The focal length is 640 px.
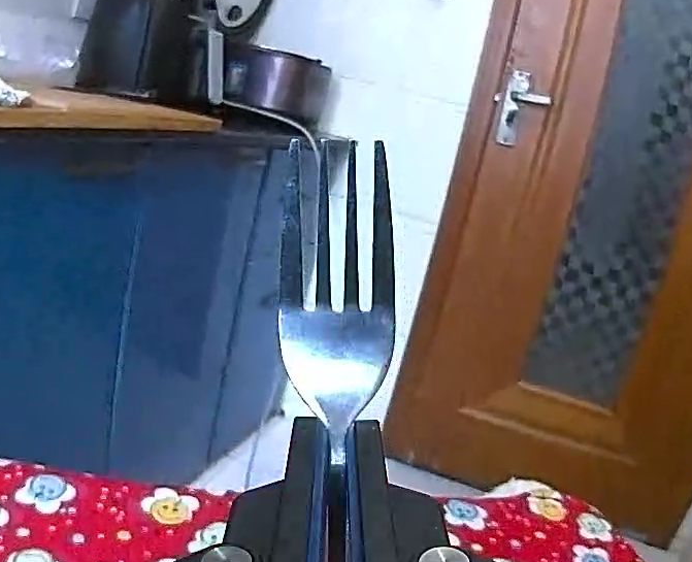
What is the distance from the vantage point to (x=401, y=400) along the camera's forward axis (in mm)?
1623

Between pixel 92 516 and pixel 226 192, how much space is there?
0.795 m

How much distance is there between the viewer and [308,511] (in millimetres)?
92

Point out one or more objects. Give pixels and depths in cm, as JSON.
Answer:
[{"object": "wooden door", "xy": [646, 183], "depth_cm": 134.8}, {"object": "steel fork", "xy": [336, 328], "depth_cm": 13.0}]

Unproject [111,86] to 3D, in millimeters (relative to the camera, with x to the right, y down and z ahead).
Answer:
(-428, -355, 1073)

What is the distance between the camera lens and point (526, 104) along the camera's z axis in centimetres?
139.3

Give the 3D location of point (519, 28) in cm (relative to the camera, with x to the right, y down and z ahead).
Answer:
(40.5, -58.7, 136.6)

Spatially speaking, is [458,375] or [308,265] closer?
[308,265]

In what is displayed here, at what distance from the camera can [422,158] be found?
1.524m

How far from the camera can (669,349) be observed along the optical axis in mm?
1395

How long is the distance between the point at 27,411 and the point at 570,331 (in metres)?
1.196

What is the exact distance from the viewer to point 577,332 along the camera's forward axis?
4.806 ft

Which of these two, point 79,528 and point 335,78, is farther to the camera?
point 335,78

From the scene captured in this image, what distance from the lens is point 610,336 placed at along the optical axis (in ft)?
4.728

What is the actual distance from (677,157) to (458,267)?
591mm

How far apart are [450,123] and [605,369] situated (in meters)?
0.709

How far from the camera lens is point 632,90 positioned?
4.314ft

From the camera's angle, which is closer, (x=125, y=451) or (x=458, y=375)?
(x=125, y=451)
